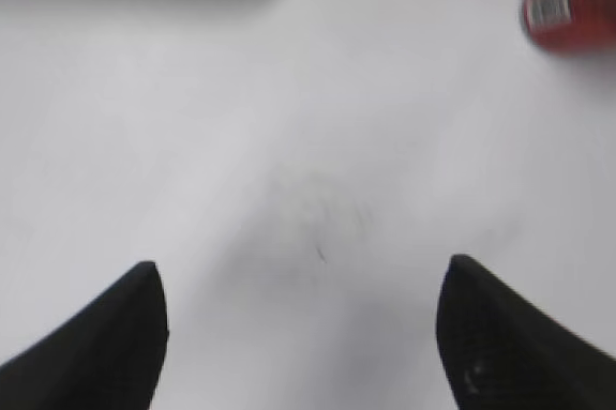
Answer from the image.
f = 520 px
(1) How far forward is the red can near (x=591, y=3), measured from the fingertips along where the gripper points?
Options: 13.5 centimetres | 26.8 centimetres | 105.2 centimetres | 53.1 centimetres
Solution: 13.5 centimetres
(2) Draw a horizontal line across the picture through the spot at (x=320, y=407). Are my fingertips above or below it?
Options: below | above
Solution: above
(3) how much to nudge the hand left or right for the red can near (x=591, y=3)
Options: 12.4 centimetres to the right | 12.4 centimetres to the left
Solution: 12.4 centimetres to the right
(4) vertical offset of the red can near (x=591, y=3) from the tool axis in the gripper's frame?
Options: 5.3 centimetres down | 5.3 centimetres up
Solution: 5.3 centimetres up
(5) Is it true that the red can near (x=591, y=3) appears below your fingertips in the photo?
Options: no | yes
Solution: no
